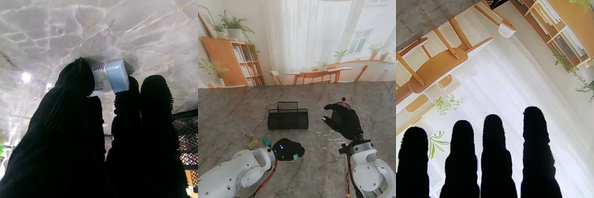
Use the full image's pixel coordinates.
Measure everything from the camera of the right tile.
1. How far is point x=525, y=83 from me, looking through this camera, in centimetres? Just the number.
51.1
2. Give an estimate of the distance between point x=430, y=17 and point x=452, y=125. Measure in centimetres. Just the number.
26.4
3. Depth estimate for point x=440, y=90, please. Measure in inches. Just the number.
18.5
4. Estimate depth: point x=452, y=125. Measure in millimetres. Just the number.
459
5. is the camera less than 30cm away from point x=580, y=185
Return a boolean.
false
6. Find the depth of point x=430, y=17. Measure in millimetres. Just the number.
418
